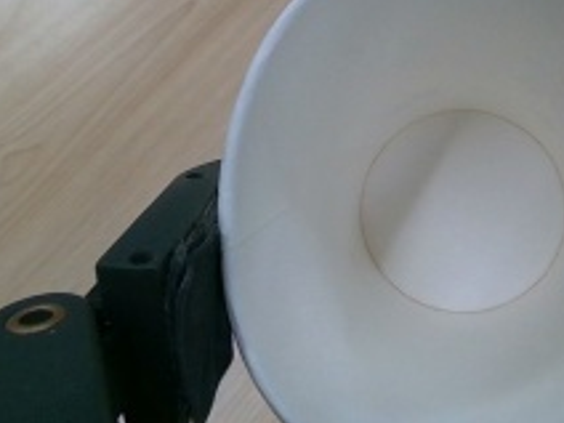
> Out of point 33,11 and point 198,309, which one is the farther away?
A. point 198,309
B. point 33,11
B
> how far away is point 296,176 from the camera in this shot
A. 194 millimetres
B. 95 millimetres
B
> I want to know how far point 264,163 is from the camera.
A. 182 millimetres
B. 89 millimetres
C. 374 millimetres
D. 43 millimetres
B
